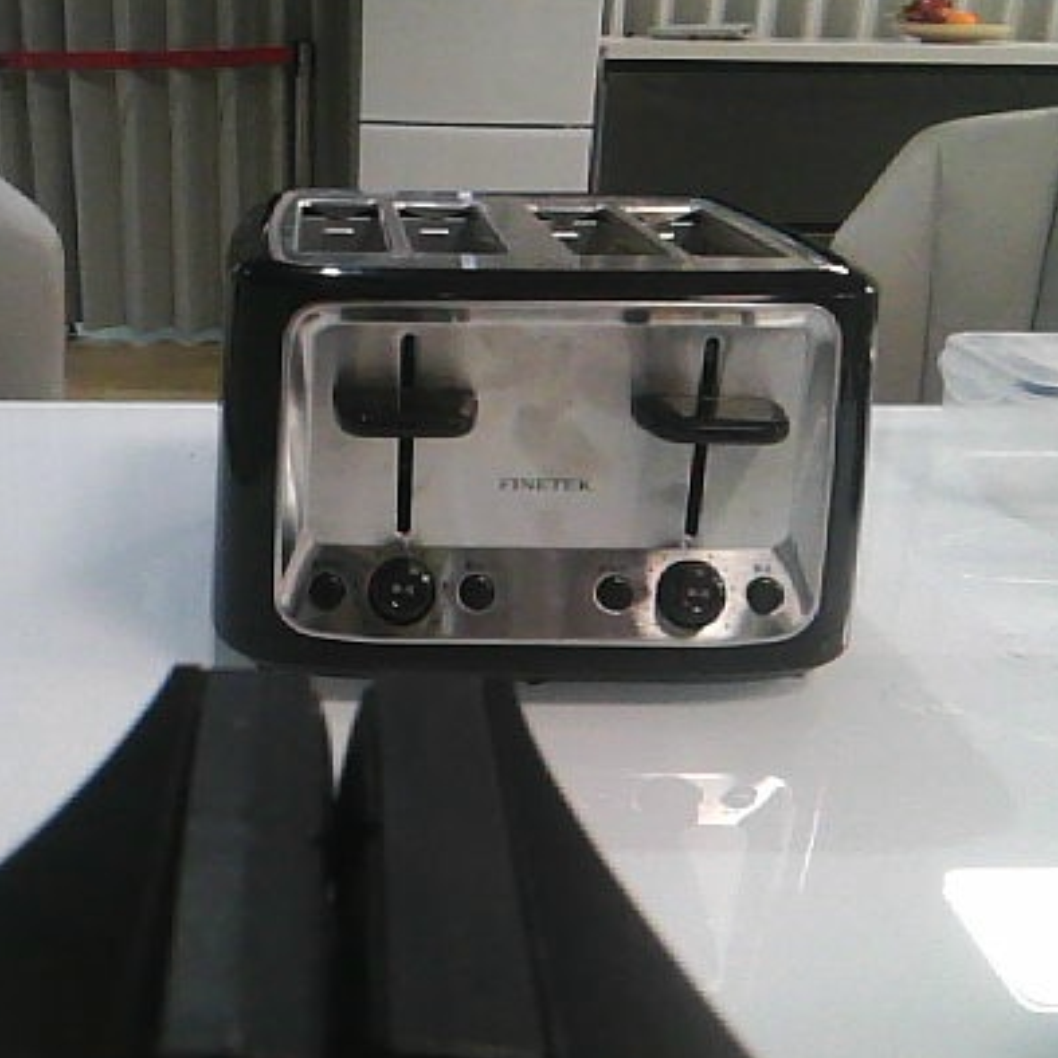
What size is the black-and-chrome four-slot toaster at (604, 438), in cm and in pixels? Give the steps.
Real span ≈ 25.3 cm
Endpoints: (221, 429), (866, 445)
Span in pixels = √((866 − 221)² + (445 − 429)²) = 645 px
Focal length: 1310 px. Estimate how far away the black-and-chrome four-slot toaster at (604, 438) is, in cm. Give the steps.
Distance from the camera = focal length × real span / span in pixels = 1310 × 25.3 / 645 = 51.4 cm
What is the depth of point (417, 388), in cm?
50.6
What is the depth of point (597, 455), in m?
0.517
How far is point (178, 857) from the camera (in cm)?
8.7
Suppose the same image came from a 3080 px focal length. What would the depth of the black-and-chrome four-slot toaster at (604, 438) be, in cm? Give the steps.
Distance from the camera = focal length × real span / span in pixels = 3080 × 25.3 / 645 = 120.8 cm
